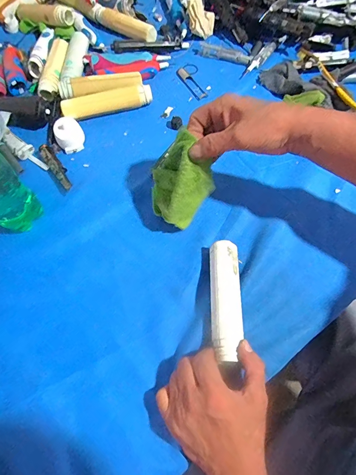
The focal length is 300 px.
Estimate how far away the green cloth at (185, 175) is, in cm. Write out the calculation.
Edge pixels: (196, 140), (152, 204)
Physical size: about 9.9 cm
Apparent size = sqrt((196 - 152)^2 + (204 - 140)^2) = 78 px
Distance from the camera = focal length * physical size / apparent size = 300 * 9.9 / 78 = 38.1 cm
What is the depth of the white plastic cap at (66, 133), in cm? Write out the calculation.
Edge pixels: (68, 116), (68, 154)
Physical size: about 6.2 cm
Apparent size = 154 - 116 = 38 px
Distance from the camera = focal length * physical size / apparent size = 300 * 6.2 / 38 = 48.9 cm
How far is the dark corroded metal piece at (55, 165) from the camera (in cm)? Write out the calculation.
Edge pixels: (40, 145), (70, 189)
Physical size: about 8.2 cm
Apparent size = sqrt((70 - 40)^2 + (189 - 145)^2) = 53 px
Distance from the camera = focal length * physical size / apparent size = 300 * 8.2 / 53 = 46.4 cm
